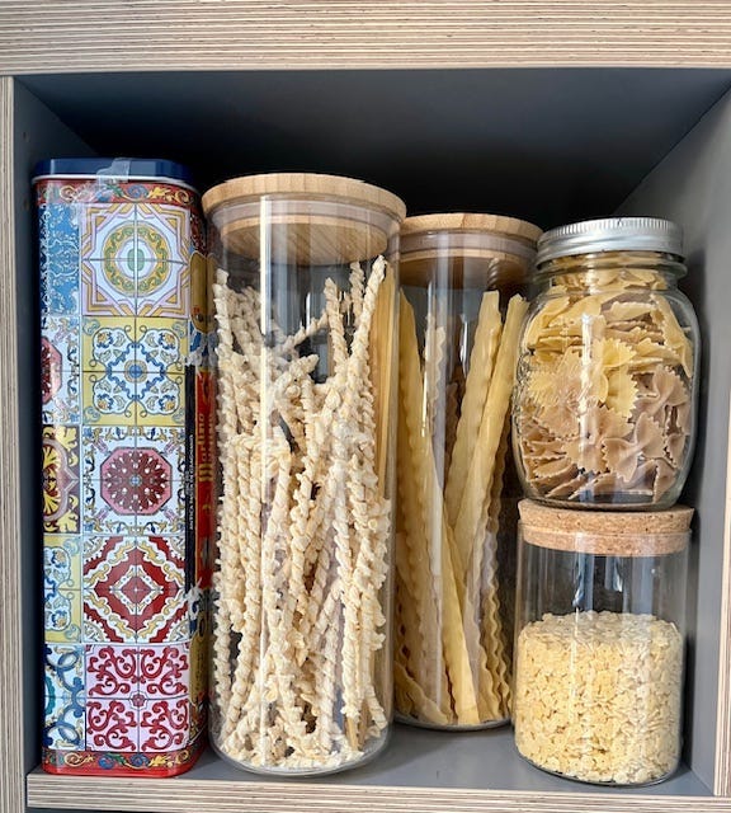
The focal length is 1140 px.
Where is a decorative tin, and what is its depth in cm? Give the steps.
Location: (126, 464)
Endpoints: (121, 164), (126, 769)
Span in the image = √((126 − 121)² + (769 − 164)²) = 605 px
Actual span ≈ 28.1 cm
Distance = focal length × actual span / span in the image = 1140 × 28.1 / 605 = 52.9 cm
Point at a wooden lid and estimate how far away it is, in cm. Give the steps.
Location: (310, 219)
Endpoints: (203, 208), (399, 221)
Span in the image = √((399 − 203)² + (221 − 208)²) = 196 px
Actual span ≈ 9.2 cm
Distance = focal length × actual span / span in the image = 1140 × 9.2 / 196 = 53.5 cm
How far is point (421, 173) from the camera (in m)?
0.649
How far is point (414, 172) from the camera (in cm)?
64.7
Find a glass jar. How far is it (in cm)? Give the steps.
Location: (305, 469)
Endpoints: (300, 769), (305, 174)
Span in the image = √((305 − 300)² + (769 − 174)²) = 595 px
Actual span ≈ 27.8 cm
Distance = focal length × actual span / span in the image = 1140 × 27.8 / 595 = 53.3 cm
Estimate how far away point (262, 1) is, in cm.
50.7
